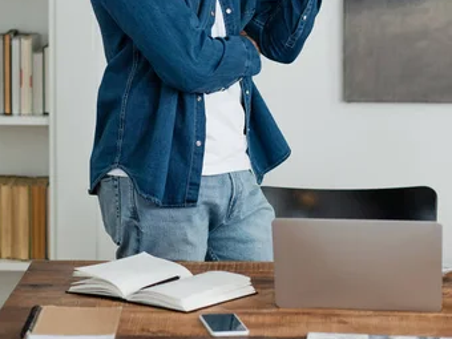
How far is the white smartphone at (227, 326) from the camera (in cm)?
368.0
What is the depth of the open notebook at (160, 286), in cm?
383.7
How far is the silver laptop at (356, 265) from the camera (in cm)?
374.0
